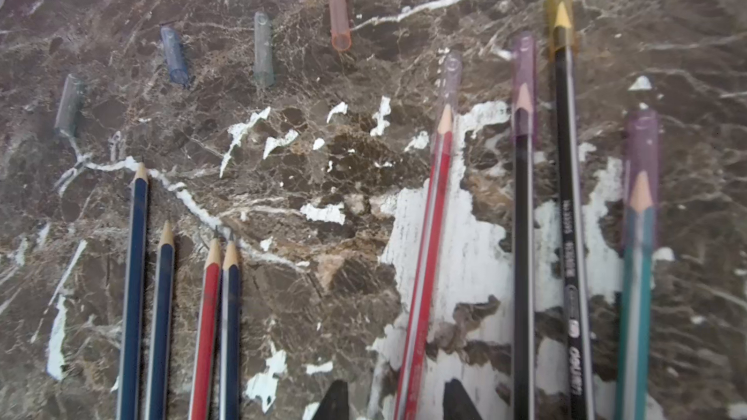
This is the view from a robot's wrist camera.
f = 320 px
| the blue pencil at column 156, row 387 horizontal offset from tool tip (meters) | left by 0.103 |
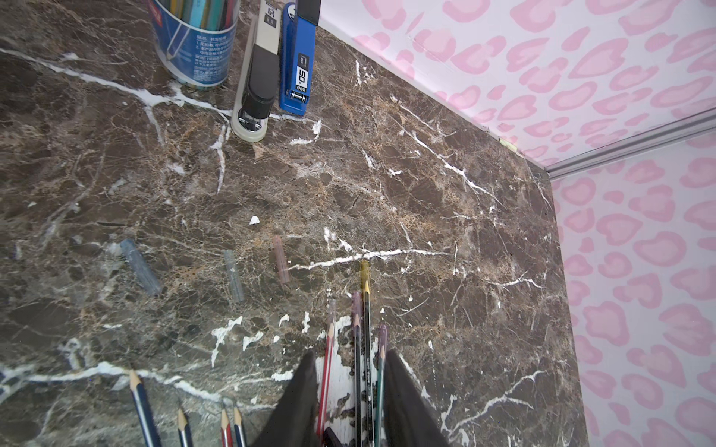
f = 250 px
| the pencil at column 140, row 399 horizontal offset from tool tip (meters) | left by 0.160 |
